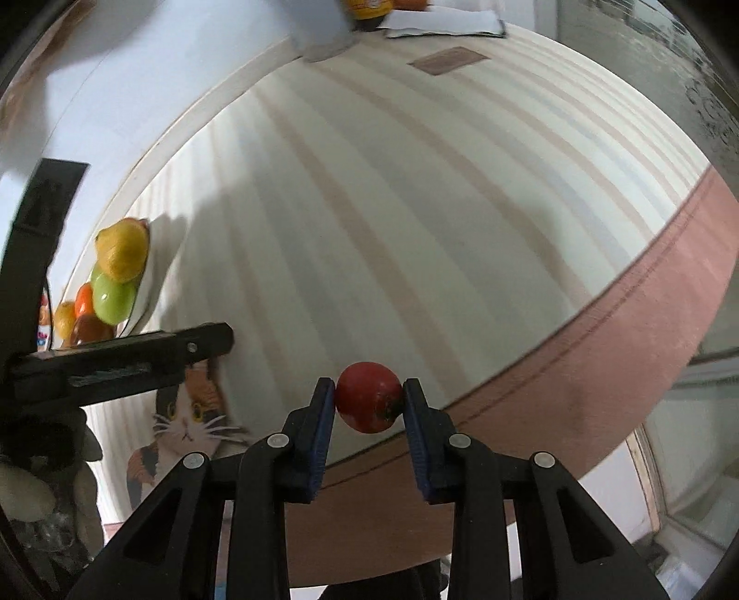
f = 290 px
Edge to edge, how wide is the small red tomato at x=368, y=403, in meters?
Maybe 0.028 meters.
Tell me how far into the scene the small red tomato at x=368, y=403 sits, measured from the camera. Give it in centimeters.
Around 10.0 centimeters.
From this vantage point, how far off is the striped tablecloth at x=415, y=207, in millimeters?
Depth: 155 millimeters.
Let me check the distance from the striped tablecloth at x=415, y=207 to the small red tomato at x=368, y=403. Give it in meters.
Roughly 0.112 meters in a straight line.
